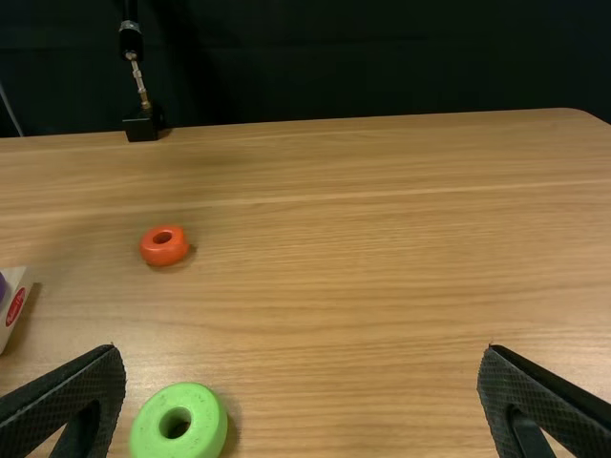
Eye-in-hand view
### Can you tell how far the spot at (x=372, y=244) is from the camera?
34.8cm.

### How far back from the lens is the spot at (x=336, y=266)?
32.7cm.

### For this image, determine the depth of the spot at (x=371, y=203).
40.1cm.

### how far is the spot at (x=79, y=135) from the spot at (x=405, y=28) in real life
56.4cm.

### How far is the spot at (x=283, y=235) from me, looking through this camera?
36.6cm.

